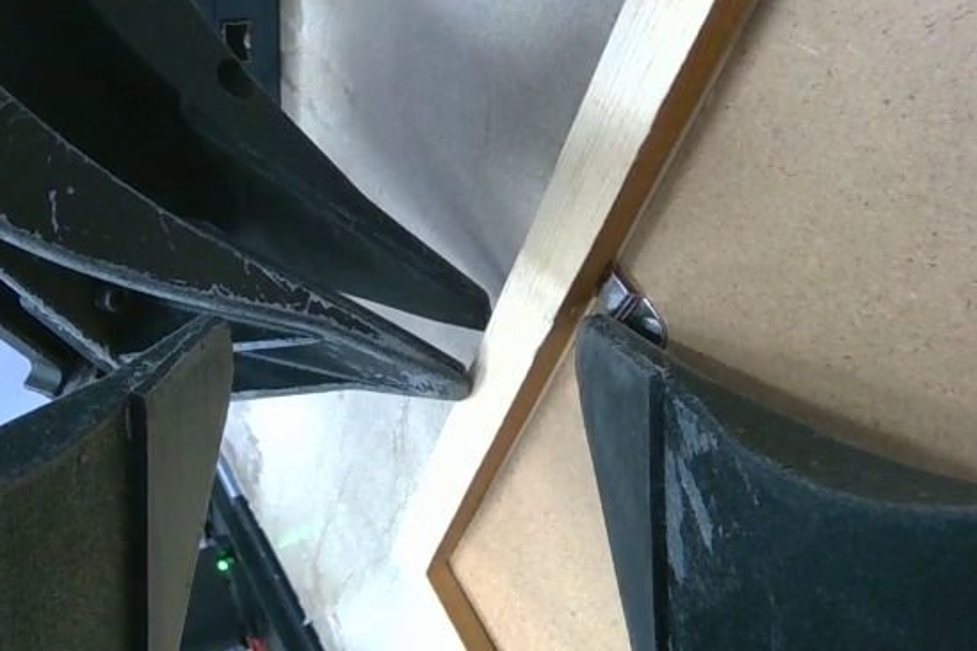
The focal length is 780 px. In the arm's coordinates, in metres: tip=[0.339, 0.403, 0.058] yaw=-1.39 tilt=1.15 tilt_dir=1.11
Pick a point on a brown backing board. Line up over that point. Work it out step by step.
Brown backing board: pixel (888, 248)
Going straight down, the gripper lands at: (550, 296)
Error right in the picture ≈ 0.068 m
Error up in the picture ≈ 0.030 m
Picture right, in the arm's axes = (cos(yaw), sin(yaw)) = (cos(-1.39), sin(-1.39)) = (0.180, -0.984)
Picture up, in the arm's axes = (-sin(yaw), cos(yaw)) = (0.984, 0.180)
Move = error right × picture right + error up × picture up = 0.068 × (0.180, -0.984) + 0.030 × (0.984, 0.180) = (0.042, -0.062) m
Goal = tip + move = (0.339, 0.403) + (0.042, -0.062) = (0.381, 0.341) m
Length of the move = √(0.042² + (-0.062)²) = 0.075 m
Lined up before moving (within 0.02 m)? 0.075 ≥ 0.02, so no
